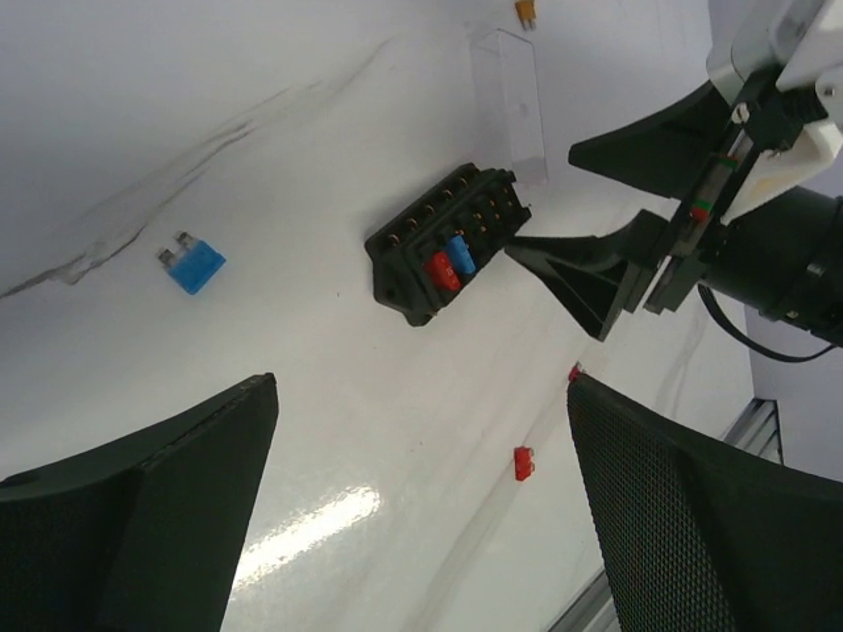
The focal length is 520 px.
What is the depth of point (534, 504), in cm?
33.6
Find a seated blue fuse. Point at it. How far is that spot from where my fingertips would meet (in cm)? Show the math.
Where the fingertips would meet: at (399, 380), depth ≈ 15.0 cm
Seated blue fuse: at (457, 253), depth ≈ 24.6 cm
Ahead = object depth - fingertip depth = 24.6 - 15.0 = 9.6 cm
Right of the fingertips ≈ 2.4 cm
Down from the fingertips ≈ -4.9 cm
Total distance = sqrt(ahead^2 + right^2 + down^2) = sqrt(9.6^2 + 2.4^2 + (-4.9)^2) = 11.0 cm
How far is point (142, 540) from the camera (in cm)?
8.3
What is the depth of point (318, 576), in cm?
22.7
